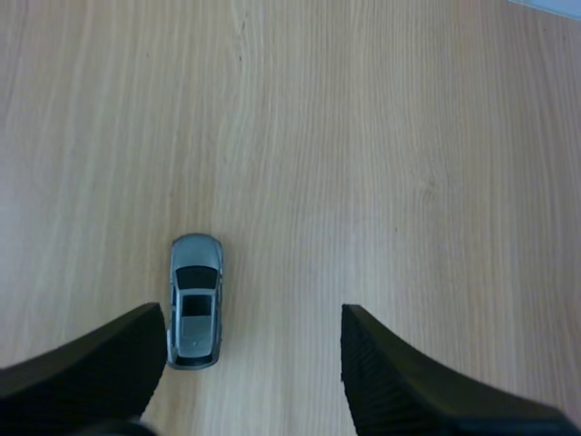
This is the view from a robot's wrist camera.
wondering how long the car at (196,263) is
Probably 6.7 cm.
